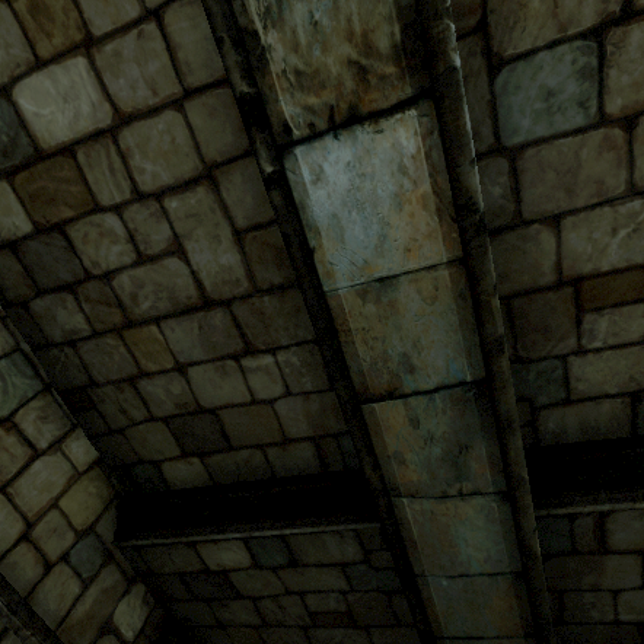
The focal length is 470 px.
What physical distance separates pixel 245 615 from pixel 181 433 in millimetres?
1743

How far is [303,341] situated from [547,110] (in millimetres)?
1759

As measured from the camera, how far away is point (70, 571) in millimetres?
3329

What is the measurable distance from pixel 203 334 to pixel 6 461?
63.3 inches

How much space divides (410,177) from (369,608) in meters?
3.21

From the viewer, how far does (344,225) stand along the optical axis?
1880mm

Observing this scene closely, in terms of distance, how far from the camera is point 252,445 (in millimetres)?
3438

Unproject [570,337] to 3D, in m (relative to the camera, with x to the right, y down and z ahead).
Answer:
(1.41, 0.10, 2.61)

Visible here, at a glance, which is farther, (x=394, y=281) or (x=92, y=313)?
(x=92, y=313)

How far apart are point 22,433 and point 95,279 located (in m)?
1.26

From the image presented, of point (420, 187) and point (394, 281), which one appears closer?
point (420, 187)

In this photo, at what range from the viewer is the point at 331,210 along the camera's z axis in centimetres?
187

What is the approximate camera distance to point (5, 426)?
3.20 metres

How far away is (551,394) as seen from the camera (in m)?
2.76

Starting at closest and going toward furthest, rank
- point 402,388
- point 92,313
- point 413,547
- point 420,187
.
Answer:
point 420,187
point 402,388
point 413,547
point 92,313

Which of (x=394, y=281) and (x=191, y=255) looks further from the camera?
(x=191, y=255)

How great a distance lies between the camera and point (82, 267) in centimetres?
315

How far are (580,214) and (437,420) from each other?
49.9 inches

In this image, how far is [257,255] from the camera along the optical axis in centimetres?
284

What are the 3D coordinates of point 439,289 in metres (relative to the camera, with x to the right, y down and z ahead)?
(0.47, -0.12, 1.88)

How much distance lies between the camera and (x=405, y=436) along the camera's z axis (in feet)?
7.09

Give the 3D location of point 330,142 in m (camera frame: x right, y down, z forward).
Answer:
(0.03, -0.64, 1.79)

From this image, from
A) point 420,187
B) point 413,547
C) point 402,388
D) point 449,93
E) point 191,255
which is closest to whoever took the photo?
point 449,93
